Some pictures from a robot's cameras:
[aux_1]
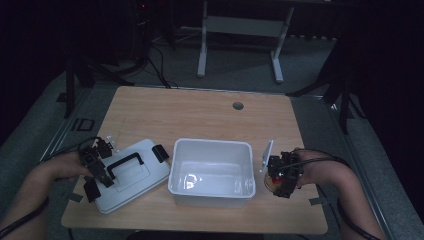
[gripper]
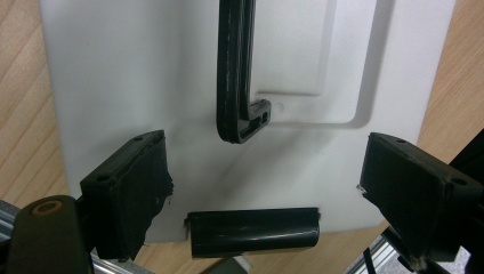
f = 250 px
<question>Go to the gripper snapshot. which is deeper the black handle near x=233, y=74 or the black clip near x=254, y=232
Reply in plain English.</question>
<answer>Probably the black clip.</answer>
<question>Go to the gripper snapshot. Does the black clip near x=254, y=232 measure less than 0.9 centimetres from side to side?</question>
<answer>No.</answer>
